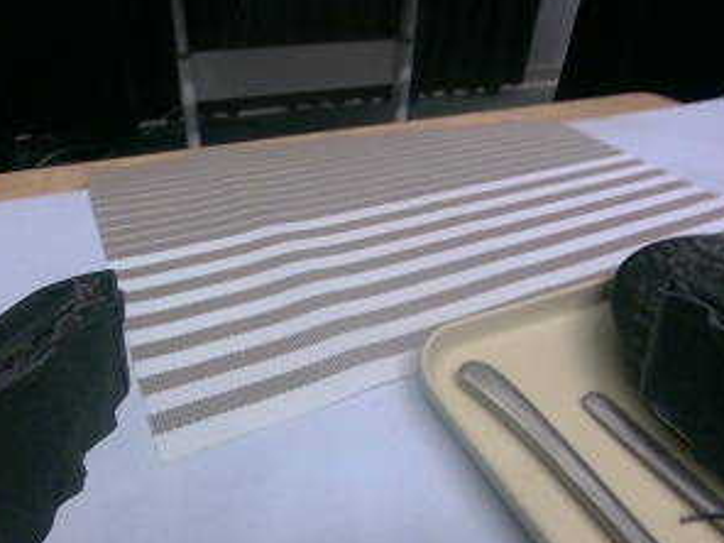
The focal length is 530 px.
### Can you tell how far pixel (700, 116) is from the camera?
Approx. 60.4 centimetres

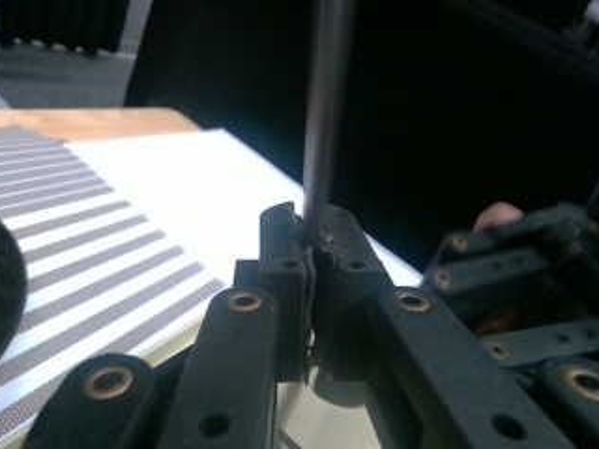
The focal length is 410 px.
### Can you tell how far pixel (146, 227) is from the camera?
Approx. 34.1 centimetres

